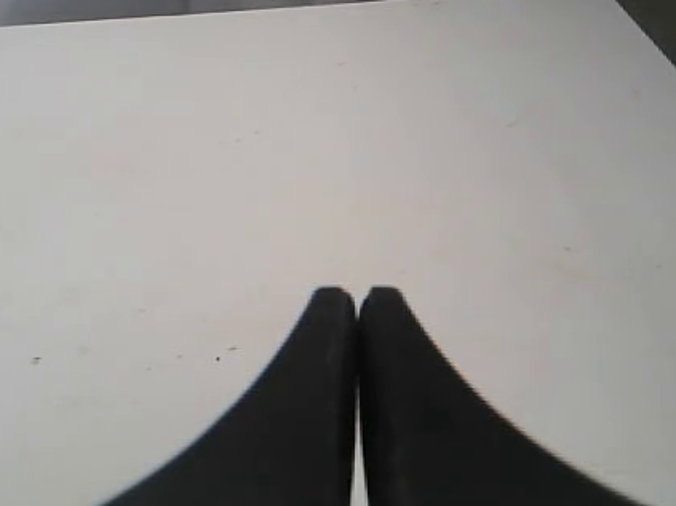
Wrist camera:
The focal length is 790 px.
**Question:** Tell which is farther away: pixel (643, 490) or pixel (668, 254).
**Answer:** pixel (668, 254)

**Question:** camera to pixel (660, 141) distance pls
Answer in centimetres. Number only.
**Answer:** 47.8

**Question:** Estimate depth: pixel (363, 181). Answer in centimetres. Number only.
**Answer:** 46.1

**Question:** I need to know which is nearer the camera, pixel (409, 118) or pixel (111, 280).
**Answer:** pixel (111, 280)

